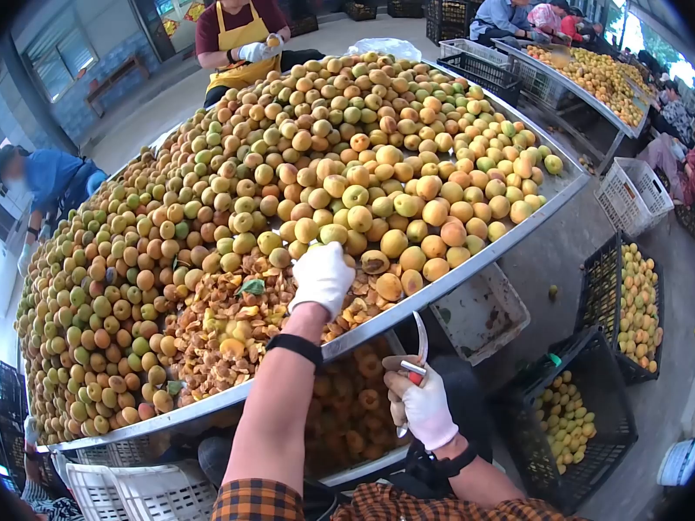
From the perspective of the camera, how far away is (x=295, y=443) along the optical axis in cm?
21.4

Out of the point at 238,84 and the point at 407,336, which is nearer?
the point at 407,336

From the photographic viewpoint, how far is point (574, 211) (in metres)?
0.895

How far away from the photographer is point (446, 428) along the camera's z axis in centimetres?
26.8

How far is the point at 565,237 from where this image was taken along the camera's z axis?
2.779ft

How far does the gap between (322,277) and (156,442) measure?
2.810 ft

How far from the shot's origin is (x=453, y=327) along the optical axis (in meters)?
0.798

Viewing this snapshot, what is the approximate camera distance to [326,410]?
506mm

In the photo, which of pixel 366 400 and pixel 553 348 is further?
pixel 553 348

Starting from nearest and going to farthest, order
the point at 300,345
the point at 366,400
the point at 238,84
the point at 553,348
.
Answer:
the point at 300,345 < the point at 366,400 < the point at 553,348 < the point at 238,84

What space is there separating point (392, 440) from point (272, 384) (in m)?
0.414

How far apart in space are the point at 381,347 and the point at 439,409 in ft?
1.001

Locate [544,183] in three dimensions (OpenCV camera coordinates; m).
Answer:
(0.515, -0.200, 0.532)

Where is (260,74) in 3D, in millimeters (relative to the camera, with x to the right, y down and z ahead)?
(-387, -831, 932)

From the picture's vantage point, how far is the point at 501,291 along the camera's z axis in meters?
0.774

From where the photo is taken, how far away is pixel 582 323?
0.675m

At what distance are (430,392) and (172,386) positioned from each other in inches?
18.59

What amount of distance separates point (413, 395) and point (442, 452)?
0.329 ft

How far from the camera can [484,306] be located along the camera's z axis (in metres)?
0.799

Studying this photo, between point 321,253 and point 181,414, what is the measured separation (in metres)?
0.382

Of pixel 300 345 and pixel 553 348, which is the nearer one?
pixel 300 345

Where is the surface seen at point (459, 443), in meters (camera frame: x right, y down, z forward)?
(0.145, 0.235, 0.260)

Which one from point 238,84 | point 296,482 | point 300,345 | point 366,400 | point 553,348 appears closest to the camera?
point 296,482
